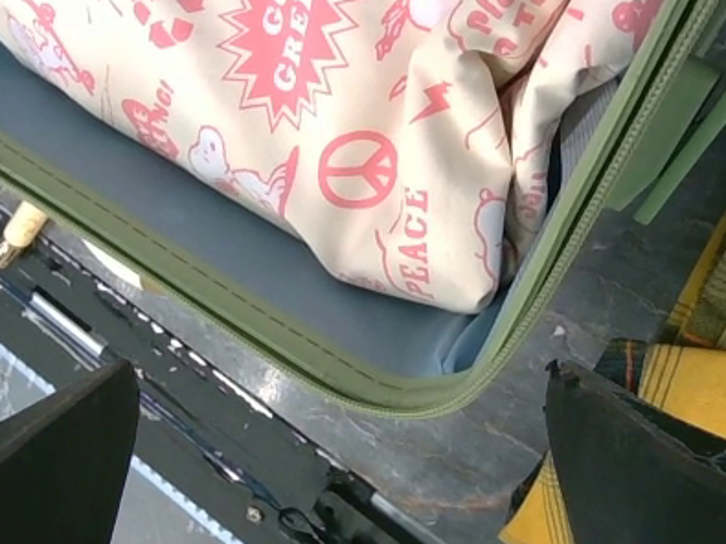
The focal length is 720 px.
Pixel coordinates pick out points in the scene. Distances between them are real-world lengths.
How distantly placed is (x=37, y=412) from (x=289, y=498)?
0.36 metres

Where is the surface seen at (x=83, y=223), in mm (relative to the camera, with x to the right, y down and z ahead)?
(-110, -19, 281)

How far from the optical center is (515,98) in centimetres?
23.2

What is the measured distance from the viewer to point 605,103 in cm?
21.5

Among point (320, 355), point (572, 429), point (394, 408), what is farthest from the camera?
point (320, 355)

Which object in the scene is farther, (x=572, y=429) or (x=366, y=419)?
(x=366, y=419)

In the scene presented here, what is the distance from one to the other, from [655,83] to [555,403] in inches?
3.11

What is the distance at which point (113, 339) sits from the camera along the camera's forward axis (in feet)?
1.59

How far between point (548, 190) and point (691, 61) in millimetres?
65

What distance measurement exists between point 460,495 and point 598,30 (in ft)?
0.90

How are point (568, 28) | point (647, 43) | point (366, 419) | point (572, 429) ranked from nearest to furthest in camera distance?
point (572, 429)
point (647, 43)
point (568, 28)
point (366, 419)

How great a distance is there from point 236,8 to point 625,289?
0.20m

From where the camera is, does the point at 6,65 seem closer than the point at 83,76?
No

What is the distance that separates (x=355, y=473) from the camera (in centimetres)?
42.2

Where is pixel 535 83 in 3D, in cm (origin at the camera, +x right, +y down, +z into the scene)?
(5.0, -5.4, 20.9)

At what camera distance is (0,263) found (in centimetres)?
48.6

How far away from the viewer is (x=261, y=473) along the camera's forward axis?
0.46 meters

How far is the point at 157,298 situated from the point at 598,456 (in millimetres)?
373

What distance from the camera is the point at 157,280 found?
0.879 feet

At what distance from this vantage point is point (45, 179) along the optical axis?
0.29 metres

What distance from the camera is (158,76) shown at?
287 mm

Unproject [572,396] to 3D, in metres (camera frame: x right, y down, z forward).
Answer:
(0.038, 0.023, 0.132)

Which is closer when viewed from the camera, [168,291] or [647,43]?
[647,43]
